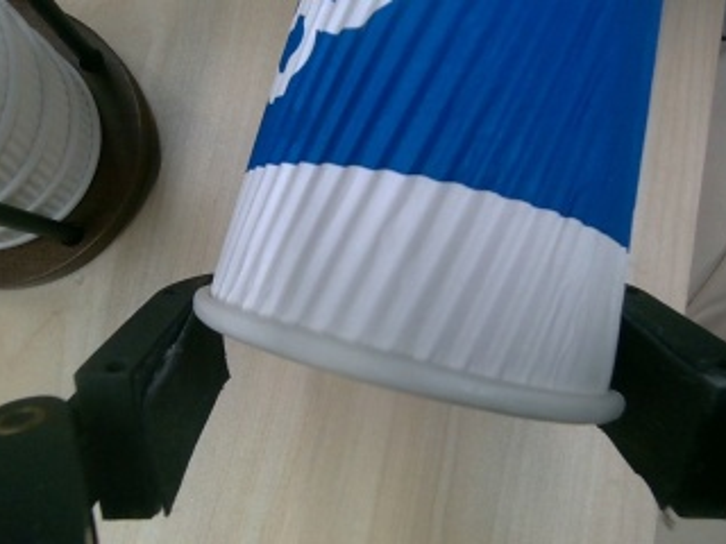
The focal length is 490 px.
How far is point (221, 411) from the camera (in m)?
0.182
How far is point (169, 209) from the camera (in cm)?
18.7
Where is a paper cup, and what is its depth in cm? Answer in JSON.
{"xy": [423, 268], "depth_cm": 6.0}
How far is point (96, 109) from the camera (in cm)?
17.4
